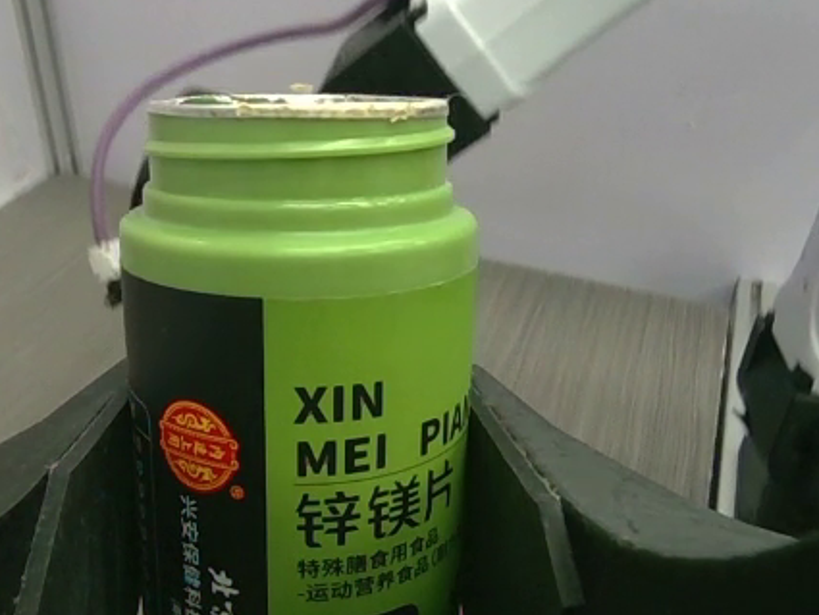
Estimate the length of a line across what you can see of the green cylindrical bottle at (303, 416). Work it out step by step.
True size ≈ 4.3 cm
Opposite edges: (133, 416), (467, 416)
Size in the image = 467 − 133 = 334 px
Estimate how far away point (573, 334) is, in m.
0.66
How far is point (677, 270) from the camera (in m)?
0.74
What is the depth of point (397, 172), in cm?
9.6
